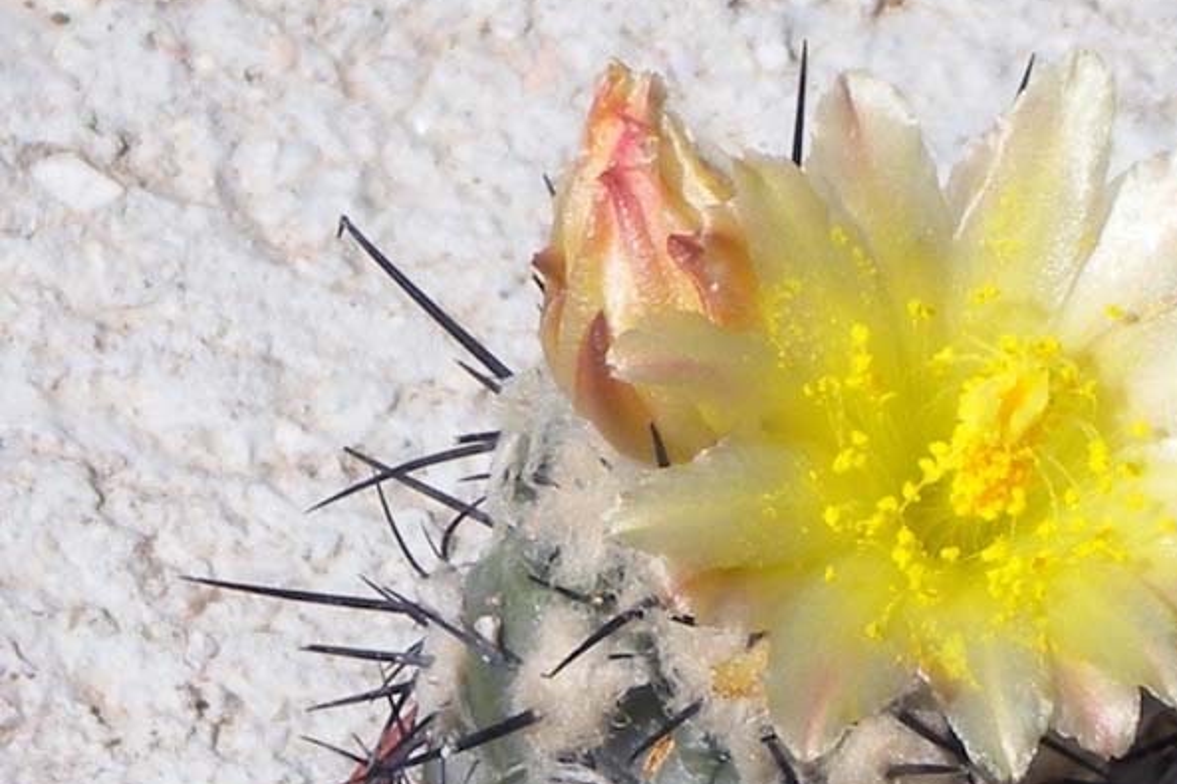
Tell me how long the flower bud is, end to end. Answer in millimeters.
19
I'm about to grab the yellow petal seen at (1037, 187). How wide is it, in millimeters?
8
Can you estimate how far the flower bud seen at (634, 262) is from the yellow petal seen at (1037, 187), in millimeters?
24
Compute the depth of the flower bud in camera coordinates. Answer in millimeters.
167
